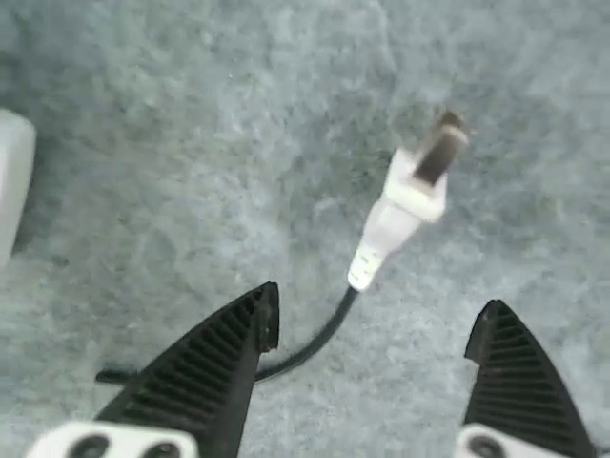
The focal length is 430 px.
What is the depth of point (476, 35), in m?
0.098
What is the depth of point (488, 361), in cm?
10.0
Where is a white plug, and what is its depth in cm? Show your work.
Pixel: (412, 200)
Endpoints: (382, 192), (439, 216)
Size in pixels = √((439 − 382)² + (216 − 192)²) = 62 px
Actual size ≈ 1.5 cm
Depth = focal length × actual size ÷ size in pixels = 430 × 1.5 ÷ 62 = 10.4 cm
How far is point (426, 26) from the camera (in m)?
0.097
